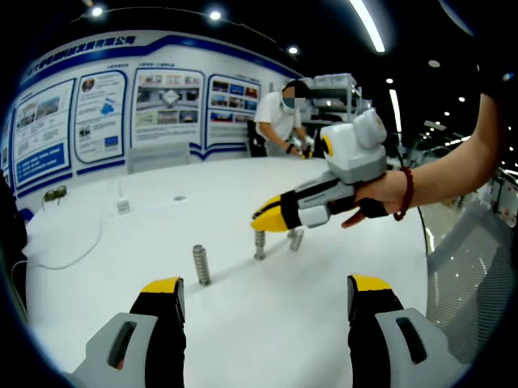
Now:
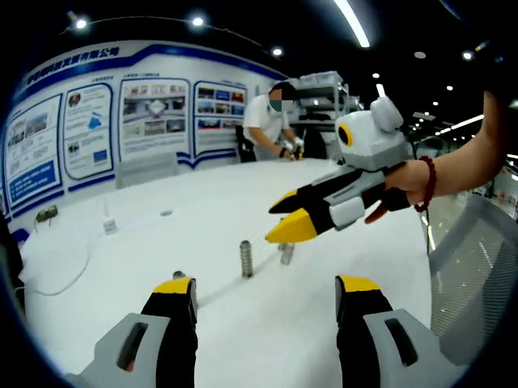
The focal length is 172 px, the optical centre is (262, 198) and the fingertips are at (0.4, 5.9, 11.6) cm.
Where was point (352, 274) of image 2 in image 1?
[364, 273]
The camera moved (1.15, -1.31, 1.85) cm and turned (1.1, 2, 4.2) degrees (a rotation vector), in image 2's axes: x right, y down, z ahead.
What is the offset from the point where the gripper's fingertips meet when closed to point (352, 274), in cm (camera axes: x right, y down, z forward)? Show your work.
Match in image 1: (364, 273)
Lens distortion: too large to triangulate
Depth ≈ 21.4 cm
Right of the camera ≈ 13.4 cm
Down from the camera ≈ 11.4 cm
Offset = (right, down, depth) - fingertips = (13.4, 11.4, 21.4) - (0.4, 5.9, 11.6) = (13.0, 5.5, 9.8) cm
If I closed now, would that point be between the fingertips? no
